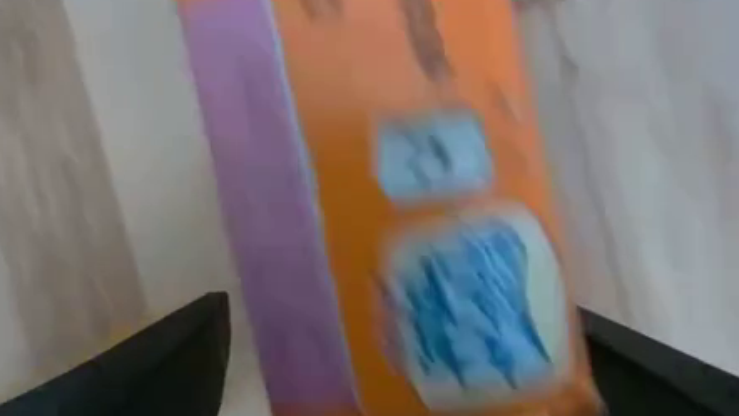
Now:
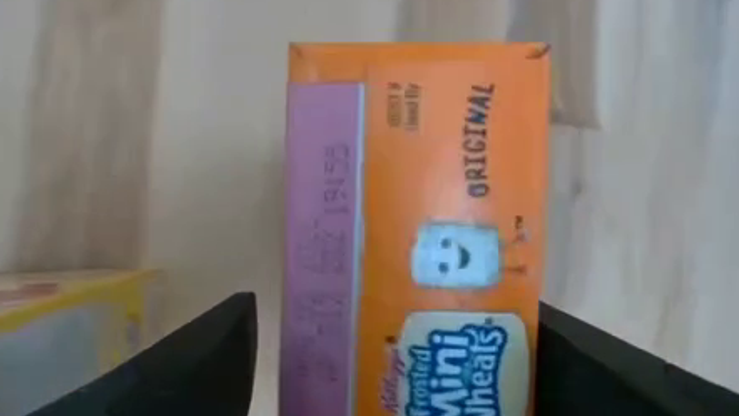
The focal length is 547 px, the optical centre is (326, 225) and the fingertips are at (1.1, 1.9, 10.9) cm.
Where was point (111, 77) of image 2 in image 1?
[54, 146]
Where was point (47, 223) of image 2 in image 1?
[50, 314]
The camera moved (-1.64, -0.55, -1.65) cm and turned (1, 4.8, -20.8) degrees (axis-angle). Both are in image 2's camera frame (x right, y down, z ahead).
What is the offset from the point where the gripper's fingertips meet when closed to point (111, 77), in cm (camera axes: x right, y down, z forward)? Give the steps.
Same point in image 1: (54, 146)
Lens distortion: small
Corrected for the turn = (54, 146) rotated by (-1, -4.8, 20.8) degrees = (43, 49)
Disparity in x = 43 − 111 = -68 px
Pixels from centre = 43 − 326 = -283 px
Depth = (focal length × move right − pixels from centre × move ahead) ÷ disparity = (547 × (-1.64) − (-283) × (-1.65)) ÷ (-68) = (-897.08 − 466.95) ÷ (-68) = -1364.03 ÷ (-68) = 20.1 cm
Right of the camera = (x − centre x) × depth ÷ focal length = (111 − 326) × 20.1 ÷ 547 = -7.9 cm
Down from the camera = (y − centre y) × depth ÷ focal length = (77 − 225) × 20.1 ÷ 547 = -5.4 cm
From the fingertips = (right, down, depth) − fingertips = (-7.9, -5.4, 20.1) − (1.1, 1.9, 10.9) = (-9.0, -7.3, 9.2) cm
Between the fingers? no
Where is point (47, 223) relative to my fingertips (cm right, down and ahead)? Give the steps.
Same point in image 1: (50, 314)
Lens distortion: small
Corrected for the turn = (50, 314) rotated by (-1, -4.8, 20.8) degrees = (-26, 211)
Disparity in x = -26 − 47 = -73 px
Pixels from centre = -26 − 326 = -352 px
Depth = (focal length × move right − pixels from centre × move ahead) ÷ disparity = (547 × (-1.64) − (-352) × (-1.65)) ÷ (-73) = (-897.08 − 580.8) ÷ (-73) = -1477.88 ÷ (-73) = 20.2 cm
Right of the camera = (x − centre x) × depth ÷ focal length = (47 − 326) × 20.2 ÷ 547 = -10.3 cm
Down from the camera = (y − centre y) × depth ÷ focal length = (223 − 225) × 20.2 ÷ 547 = -0.1 cm
From the fingertips = (right, down, depth) − fingertips = (-10.3, -0.1, 20.2) − (1.1, 1.9, 10.9) = (-11.4, -2.0, 9.3) cm
Between the fingers? no
